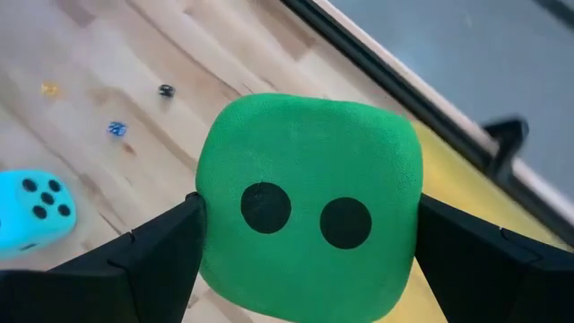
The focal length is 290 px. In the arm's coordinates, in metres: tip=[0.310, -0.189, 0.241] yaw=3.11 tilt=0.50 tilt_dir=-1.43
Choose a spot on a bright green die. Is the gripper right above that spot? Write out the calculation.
Bright green die: pixel (309, 170)
Spot straight below the gripper: (314, 210)
Gap right in the image ≈ -0.001 m
Gap up in the image ≈ 0.013 m
Image right, in the arm's axes = (cos(yaw), sin(yaw)) = (cos(3.11), sin(3.11)) = (-1.000, 0.032)
Image up, in the arm's axes = (-sin(yaw), cos(yaw)) = (-0.032, -1.000)
Move = gap right * image right + gap up * image up = -0.001 * (-1.000, 0.032) + 0.013 * (-0.032, -1.000) = (0.001, -0.013) m
New position = tip + move = (0.310, -0.189) + (0.001, -0.013) = (0.311, -0.202) m
Length of the move = sqrt(0.001^2 + (-0.013)^2) = 0.013 m
Lined up (within 0.02 m)? 0.013 < 0.02, so yes
